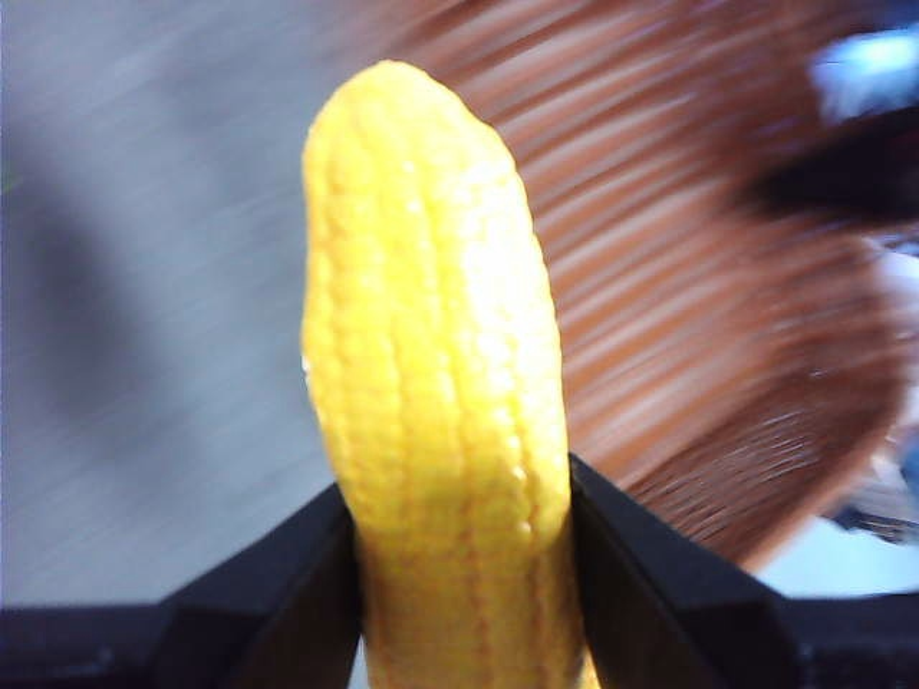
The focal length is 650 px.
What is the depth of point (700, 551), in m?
0.092
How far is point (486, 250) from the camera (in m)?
0.095
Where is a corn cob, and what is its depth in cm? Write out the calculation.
Pixel: (431, 389)
Edge pixels: (309, 395), (560, 367)
Apparent size = √((560 − 309)² + (395 − 367)²) = 253 px
Actual size ≈ 3.9 cm
Depth = focal length × actual size / apparent size = 650 × 3.9 / 253 = 10.0 cm
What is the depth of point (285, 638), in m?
0.079
